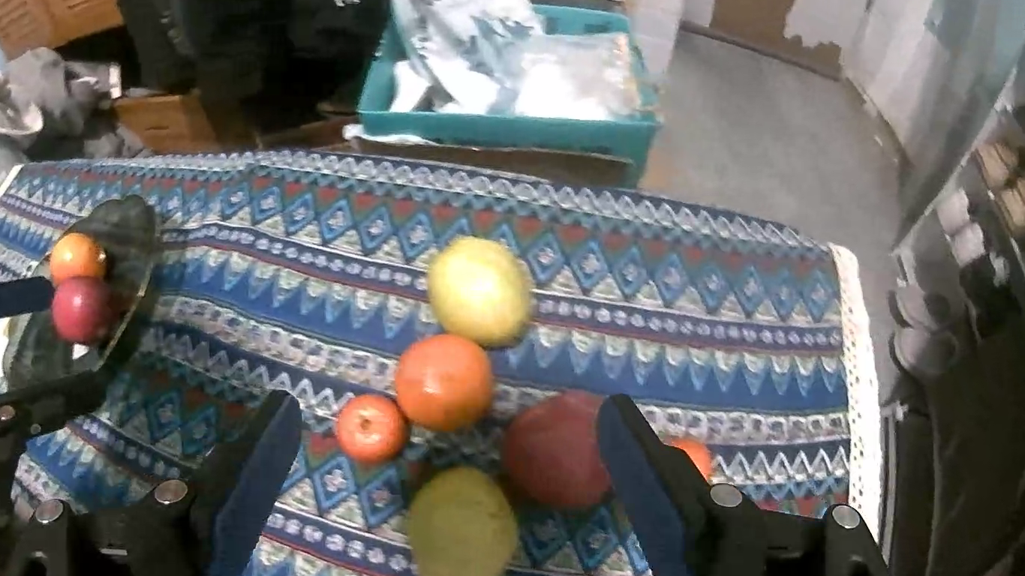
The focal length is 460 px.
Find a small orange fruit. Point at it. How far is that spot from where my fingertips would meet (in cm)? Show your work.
Where the fingertips would meet: at (451, 408), depth ≈ 12.9 cm
Small orange fruit: at (371, 430), depth ≈ 27.0 cm
Forward = object depth - fingertip depth = 27.0 - 12.9 = 14.1 cm
Right of the fingertips ≈ -4.7 cm
Down from the fingertips ≈ 5.5 cm
Distance = √(forward² + right² + down²) = √(14.1² + (-4.7)² + 5.5²) = 15.8 cm
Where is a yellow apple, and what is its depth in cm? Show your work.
Location: (479, 289)
Edges: (427, 269), (533, 311)
Size in pixels = √((533 - 427)² + (311 - 269)²) = 114 px
Actual size ≈ 7.7 cm
Distance = focal length × actual size / size in pixels = 460 × 7.7 / 114 = 31.1 cm
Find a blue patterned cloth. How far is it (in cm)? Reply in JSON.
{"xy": [692, 320], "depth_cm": 33.0}
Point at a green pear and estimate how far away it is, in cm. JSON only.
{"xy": [462, 531], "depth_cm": 21.6}
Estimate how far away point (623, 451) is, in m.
0.09
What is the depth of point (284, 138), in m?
0.86
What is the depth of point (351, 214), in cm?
39.7
